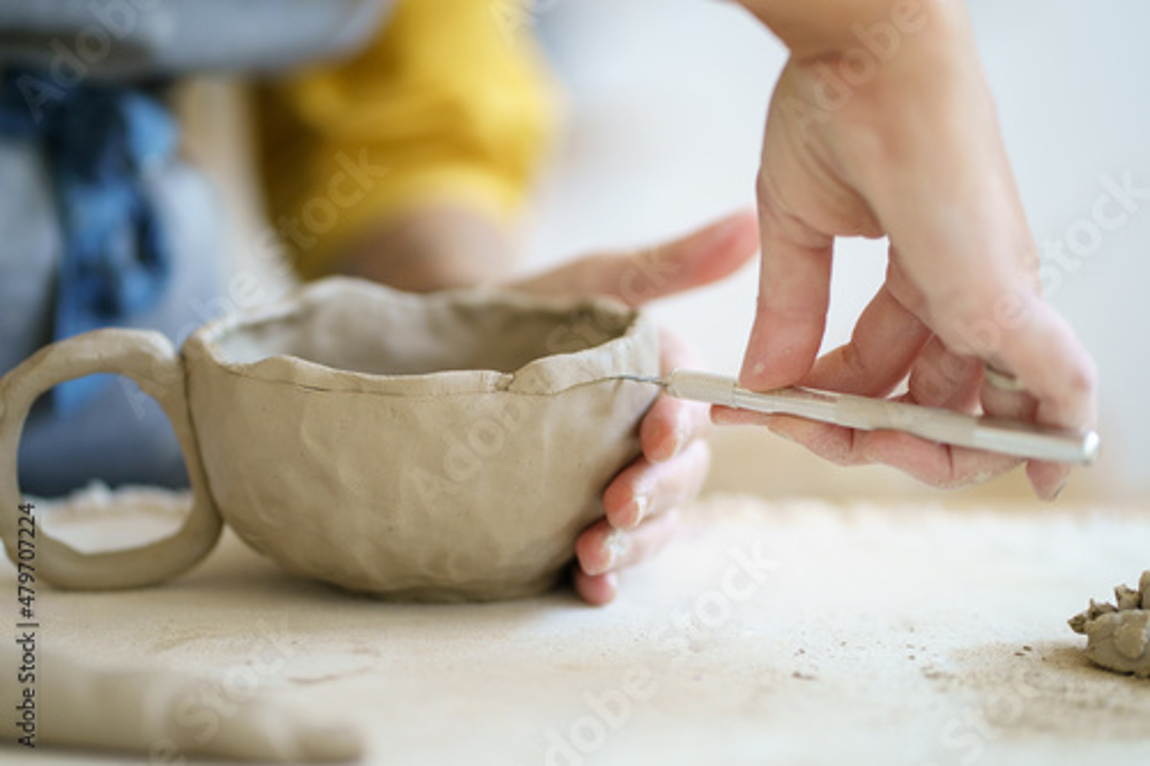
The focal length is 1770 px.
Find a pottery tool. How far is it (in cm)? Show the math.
Position in the image: (884, 417)
Endpoints: (622, 376), (1095, 449)
Size in pixels = √((1095 - 622)² + (449 - 376)²) = 479 px
Physical size ≈ 13.5 cm
Distance from the camera = focal length × physical size / size in pixels = 1770 × 13.5 / 479 = 49.9 cm
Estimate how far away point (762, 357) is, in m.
0.53
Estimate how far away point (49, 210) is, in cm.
73.6
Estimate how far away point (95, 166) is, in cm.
74.1
